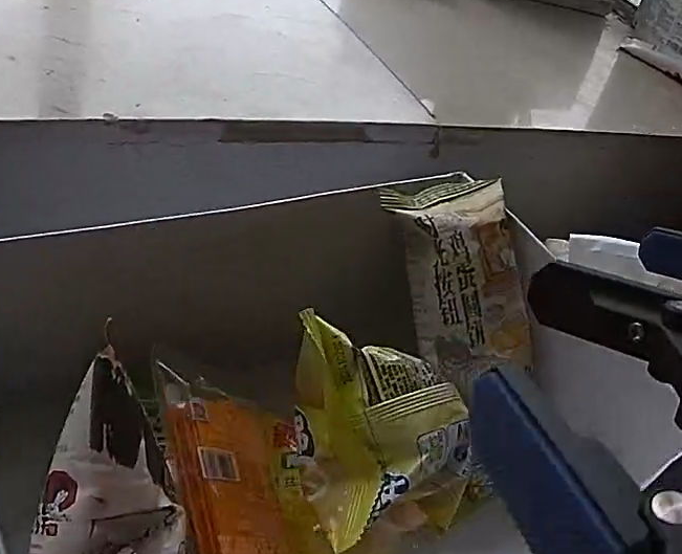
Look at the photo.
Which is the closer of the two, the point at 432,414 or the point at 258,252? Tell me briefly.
the point at 432,414
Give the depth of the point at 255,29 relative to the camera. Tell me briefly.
I'd say 429 mm.
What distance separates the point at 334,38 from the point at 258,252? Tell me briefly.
It comes to 218 mm.
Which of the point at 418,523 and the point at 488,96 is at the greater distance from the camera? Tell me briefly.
Probably the point at 488,96.
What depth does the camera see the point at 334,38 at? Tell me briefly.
Around 453 mm.
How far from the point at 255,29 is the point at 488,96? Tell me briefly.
Somewhere around 178 mm.
